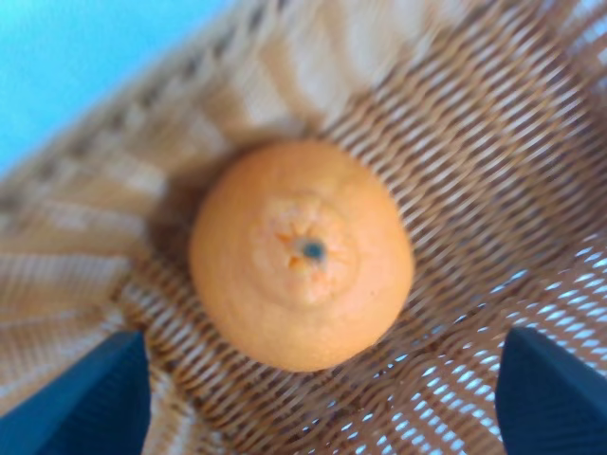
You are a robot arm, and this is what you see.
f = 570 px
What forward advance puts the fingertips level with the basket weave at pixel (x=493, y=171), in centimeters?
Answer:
14 centimeters.
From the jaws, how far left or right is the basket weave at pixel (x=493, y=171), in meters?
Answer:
0.08 meters to the right.
